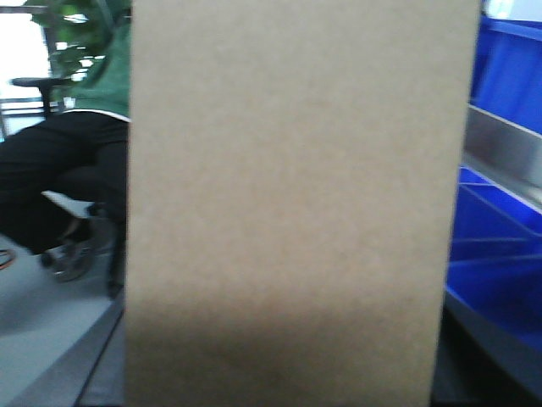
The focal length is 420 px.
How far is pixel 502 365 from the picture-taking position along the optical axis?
6.6 centimetres

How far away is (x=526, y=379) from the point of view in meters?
0.062

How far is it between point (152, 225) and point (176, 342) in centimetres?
2.0

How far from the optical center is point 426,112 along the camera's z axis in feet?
0.225

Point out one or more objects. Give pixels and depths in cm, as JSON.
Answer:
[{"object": "cardboard box", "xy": [296, 203], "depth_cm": 7.0}]

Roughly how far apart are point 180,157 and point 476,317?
0.064 metres

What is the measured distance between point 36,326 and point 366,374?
1176 mm

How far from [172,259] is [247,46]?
0.037 m

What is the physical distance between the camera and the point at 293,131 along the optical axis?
6.8 centimetres

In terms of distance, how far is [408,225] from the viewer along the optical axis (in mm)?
71

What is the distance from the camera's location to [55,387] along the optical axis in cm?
6.4

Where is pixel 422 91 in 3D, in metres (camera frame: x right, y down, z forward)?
(0.025, -0.016, 0.068)

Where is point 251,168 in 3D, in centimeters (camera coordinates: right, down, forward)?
(-0.3, -0.4, 6.9)

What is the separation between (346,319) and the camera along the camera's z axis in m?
0.072

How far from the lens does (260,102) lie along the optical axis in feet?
0.224
